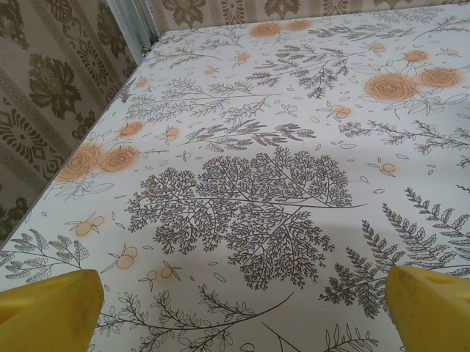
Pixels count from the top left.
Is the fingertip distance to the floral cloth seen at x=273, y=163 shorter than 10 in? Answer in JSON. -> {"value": true}
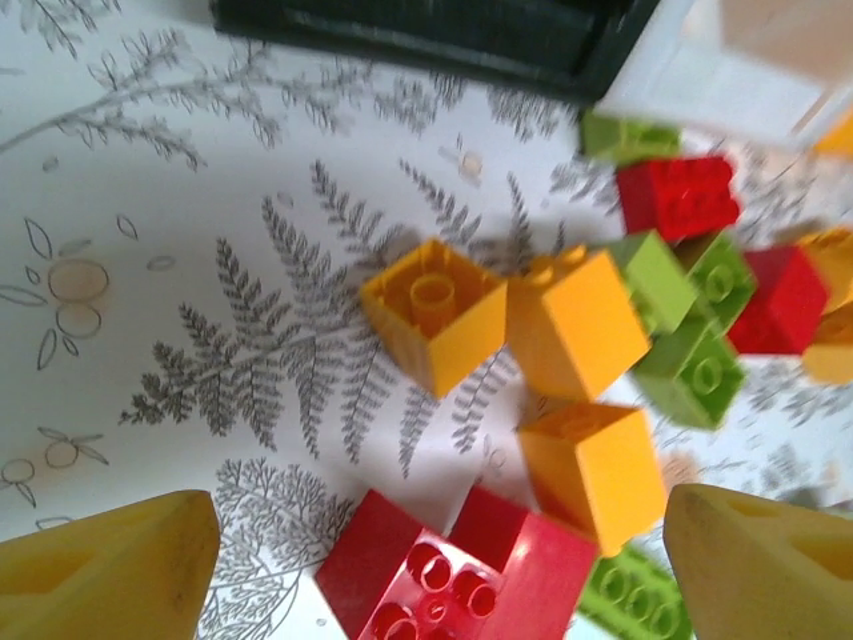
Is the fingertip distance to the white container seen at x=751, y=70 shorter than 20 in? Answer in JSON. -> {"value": true}
